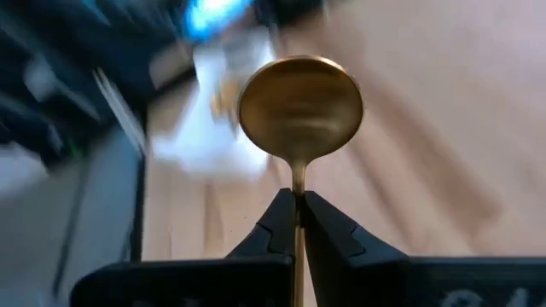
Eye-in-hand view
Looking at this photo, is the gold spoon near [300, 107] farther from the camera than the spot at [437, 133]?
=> Nope
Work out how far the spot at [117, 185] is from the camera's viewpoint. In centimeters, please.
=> 50 centimeters
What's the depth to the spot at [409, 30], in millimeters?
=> 387 millimeters
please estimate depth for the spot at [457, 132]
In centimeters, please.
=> 28 centimeters
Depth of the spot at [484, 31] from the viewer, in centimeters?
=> 33 centimeters
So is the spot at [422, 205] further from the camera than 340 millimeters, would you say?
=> Nope
